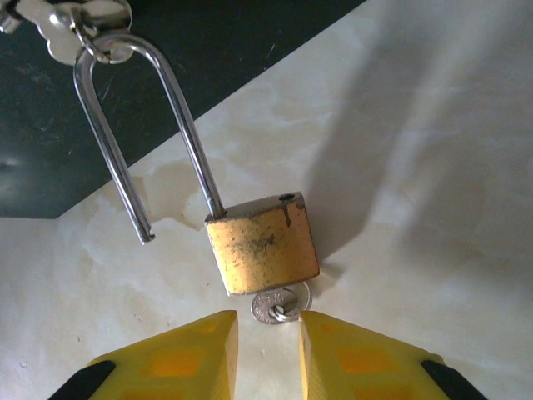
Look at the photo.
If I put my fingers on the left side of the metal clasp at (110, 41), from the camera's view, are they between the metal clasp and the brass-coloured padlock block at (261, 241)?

No

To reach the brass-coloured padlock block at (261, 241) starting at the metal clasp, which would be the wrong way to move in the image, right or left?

Left

